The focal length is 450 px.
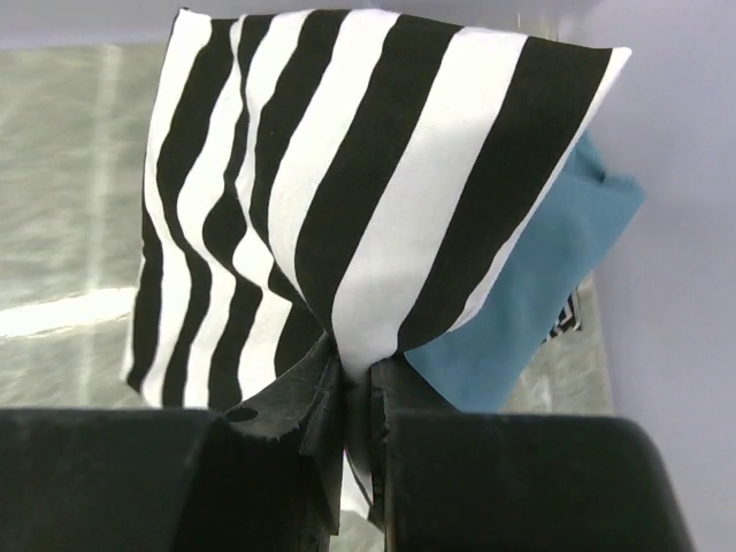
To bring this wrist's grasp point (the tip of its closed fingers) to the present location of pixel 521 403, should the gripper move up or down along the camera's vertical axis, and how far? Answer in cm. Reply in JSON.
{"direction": "down", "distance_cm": 8.6}

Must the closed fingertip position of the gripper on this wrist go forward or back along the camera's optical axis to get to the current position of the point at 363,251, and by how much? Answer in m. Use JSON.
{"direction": "back", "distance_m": 0.019}

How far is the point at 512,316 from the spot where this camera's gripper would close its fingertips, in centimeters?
15.3

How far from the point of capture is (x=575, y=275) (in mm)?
280

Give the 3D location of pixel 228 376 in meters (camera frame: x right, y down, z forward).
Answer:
(-0.071, 0.049, 0.214)

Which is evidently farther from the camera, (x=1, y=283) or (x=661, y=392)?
(x=661, y=392)

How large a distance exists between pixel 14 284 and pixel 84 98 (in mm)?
122

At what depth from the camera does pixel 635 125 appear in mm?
341

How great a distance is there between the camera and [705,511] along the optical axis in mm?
336

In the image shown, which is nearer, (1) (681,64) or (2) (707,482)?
(1) (681,64)

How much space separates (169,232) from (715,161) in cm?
33.5

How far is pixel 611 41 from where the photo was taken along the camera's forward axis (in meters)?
0.35

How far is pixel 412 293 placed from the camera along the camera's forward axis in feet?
0.42

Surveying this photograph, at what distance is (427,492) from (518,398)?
0.36 metres

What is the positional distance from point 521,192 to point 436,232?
0.087 ft

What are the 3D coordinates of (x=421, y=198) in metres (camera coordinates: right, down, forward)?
(0.013, -0.022, 0.130)

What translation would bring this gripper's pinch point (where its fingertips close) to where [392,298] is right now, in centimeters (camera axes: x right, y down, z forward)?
(1.0, -1.2, -2.2)

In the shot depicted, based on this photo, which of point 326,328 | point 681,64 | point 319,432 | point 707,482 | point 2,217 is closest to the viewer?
point 319,432

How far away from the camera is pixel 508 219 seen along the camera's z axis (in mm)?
128

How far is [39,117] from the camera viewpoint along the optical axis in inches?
10.73

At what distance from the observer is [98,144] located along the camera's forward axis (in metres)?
0.28

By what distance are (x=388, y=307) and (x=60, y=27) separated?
0.29 metres

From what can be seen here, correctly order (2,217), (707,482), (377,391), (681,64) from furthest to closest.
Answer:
(707,482) → (681,64) → (2,217) → (377,391)

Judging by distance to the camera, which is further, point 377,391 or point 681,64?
point 681,64

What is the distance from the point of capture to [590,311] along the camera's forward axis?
0.38 metres

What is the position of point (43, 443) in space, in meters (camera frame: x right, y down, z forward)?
(-0.024, 0.012, 0.032)

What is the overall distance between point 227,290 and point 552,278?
19.0cm
